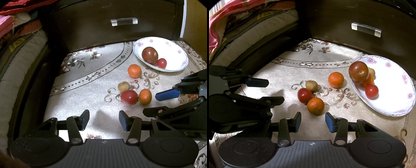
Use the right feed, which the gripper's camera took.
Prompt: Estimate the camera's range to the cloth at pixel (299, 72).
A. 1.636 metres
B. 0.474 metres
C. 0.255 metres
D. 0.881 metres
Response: C.

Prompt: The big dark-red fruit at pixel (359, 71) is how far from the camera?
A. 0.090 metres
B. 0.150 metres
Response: B.

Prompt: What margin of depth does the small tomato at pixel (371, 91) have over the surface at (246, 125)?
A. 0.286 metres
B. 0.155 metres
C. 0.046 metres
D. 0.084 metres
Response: D.

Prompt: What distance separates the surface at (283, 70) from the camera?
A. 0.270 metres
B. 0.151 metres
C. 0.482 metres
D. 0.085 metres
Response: A.

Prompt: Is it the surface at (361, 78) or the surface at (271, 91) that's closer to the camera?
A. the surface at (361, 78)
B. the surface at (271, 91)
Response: A.

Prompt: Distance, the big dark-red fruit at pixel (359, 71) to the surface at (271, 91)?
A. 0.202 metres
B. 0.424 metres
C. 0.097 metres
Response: A.

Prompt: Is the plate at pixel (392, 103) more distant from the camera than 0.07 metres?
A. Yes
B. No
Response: A.

